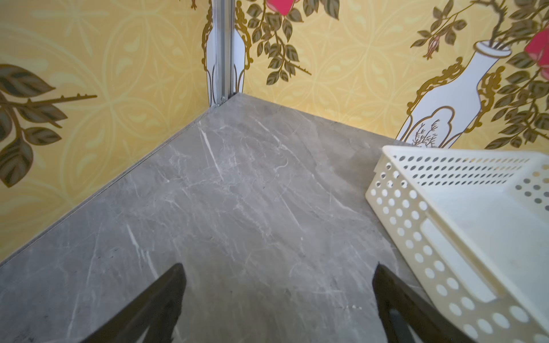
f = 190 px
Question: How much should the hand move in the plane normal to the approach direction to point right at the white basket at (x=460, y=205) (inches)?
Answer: It's 11.9 in to the right and 4.2 in down in the gripper's frame.

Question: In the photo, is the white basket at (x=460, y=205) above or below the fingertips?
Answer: In the photo, the white basket at (x=460, y=205) is above the fingertips.

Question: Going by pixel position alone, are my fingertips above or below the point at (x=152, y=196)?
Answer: The fingertips appear below the point at (x=152, y=196) in the picture.

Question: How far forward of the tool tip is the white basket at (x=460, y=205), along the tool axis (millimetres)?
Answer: Approximately 190 mm.

